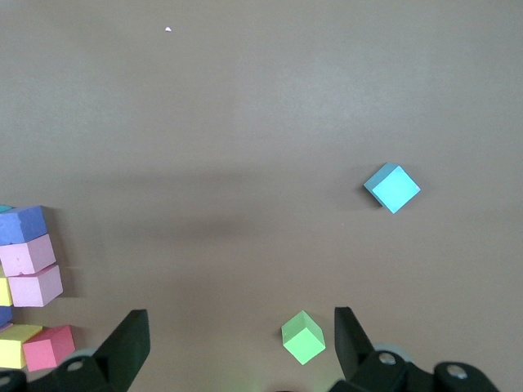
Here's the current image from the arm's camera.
How far ahead, along the approach direction, is the light blue block @ x=391, y=185 from the gripper fingers? Measure in centimeters. Tell me briefly.
Answer:
37.3 cm forward.
How much higher or lower than the tool line is the light blue block @ x=391, y=185, as seen by the wrist camera? Measure in centimeters. Tell me briefly.
Answer:
That's 3.6 cm up, gripper frame.
How far do the fingertips need to slide left or right to match up with the light blue block @ x=391, y=185? Measure in centimeters. Tell me briefly.
Answer:
Around 23.0 cm to the right.
